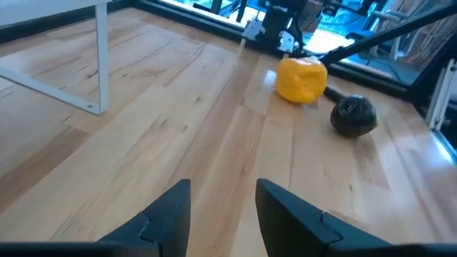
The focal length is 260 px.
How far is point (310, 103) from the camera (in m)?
0.464
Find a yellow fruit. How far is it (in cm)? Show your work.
Position in the image: (302, 72)
Endpoints: (301, 58), (301, 103)
Span in pixels = 103 − 58 = 45 px
Real span ≈ 7.3 cm
Distance = focal length × real span ÷ span in pixels = 260 × 7.3 ÷ 45 = 42.2 cm
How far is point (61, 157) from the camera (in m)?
0.246
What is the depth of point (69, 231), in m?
0.195
